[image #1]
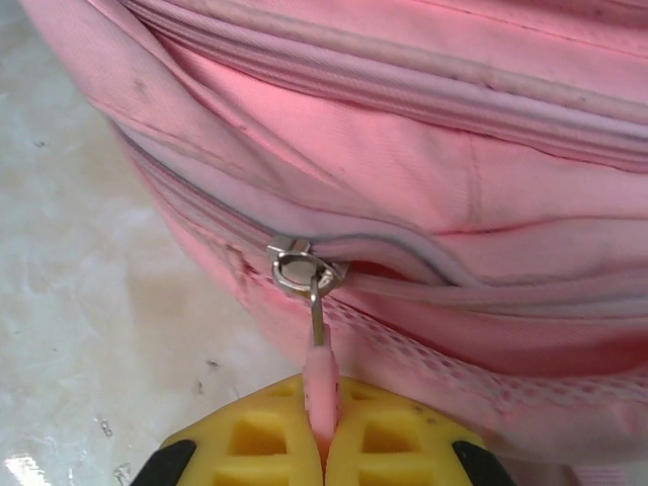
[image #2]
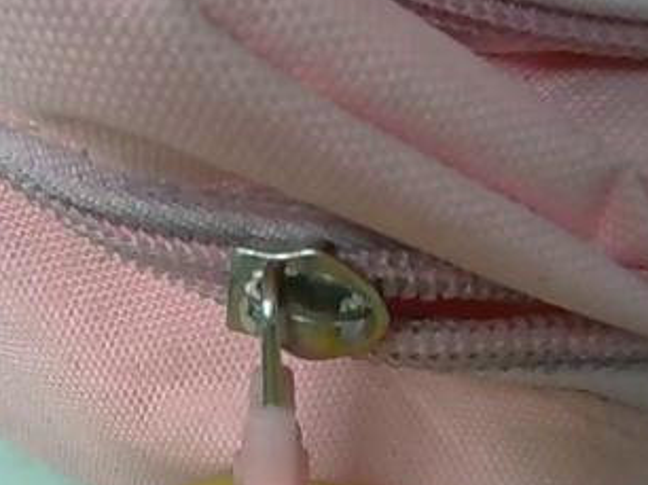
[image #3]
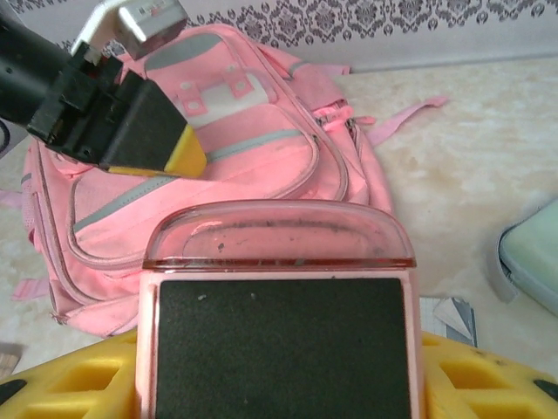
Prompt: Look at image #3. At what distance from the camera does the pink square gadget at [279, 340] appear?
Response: 2.4 inches

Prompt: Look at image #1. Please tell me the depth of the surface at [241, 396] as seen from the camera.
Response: 5.1 inches

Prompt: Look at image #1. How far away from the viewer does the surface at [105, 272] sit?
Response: 6.0 inches

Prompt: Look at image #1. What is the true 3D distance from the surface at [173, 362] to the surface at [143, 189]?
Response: 3.1 inches

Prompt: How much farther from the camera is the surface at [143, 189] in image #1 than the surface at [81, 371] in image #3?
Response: 4.0 inches

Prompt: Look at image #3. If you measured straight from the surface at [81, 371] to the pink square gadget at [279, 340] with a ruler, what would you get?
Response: 1.7 inches

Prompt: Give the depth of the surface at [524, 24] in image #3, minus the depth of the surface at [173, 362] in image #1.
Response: 11.8 inches

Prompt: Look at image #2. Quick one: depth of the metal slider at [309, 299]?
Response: 3.6 inches

